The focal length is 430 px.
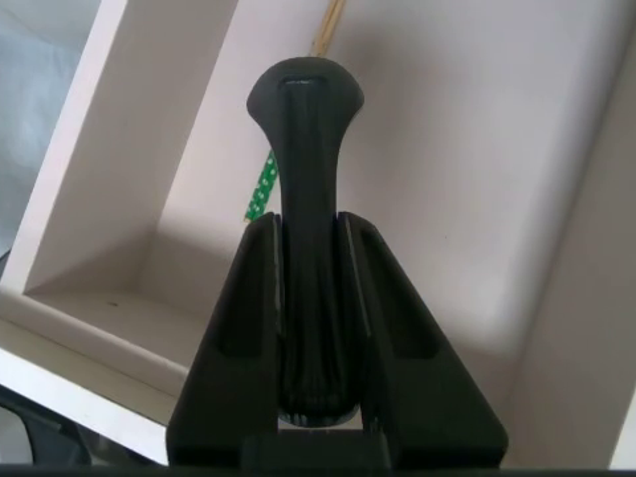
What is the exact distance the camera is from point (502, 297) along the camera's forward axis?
1.165ft

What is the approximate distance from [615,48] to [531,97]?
6.6 cm

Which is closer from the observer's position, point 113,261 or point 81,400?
point 81,400

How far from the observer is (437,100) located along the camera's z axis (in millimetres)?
374

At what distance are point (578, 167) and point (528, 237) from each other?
6.5 centimetres

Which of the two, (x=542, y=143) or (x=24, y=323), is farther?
(x=542, y=143)

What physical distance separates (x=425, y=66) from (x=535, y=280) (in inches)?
7.72

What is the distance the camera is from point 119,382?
224 mm

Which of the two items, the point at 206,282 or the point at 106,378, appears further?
the point at 206,282

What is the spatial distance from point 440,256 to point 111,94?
0.281 metres

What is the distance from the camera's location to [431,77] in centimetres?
37.6

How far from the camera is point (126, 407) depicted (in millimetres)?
201

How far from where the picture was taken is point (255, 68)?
39.4cm

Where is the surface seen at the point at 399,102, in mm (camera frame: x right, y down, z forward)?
(69, -117, 379)

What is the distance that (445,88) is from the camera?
37.4 centimetres

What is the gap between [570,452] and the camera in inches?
9.19

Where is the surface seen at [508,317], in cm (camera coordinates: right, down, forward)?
(14.7, 6.2, 35.3)
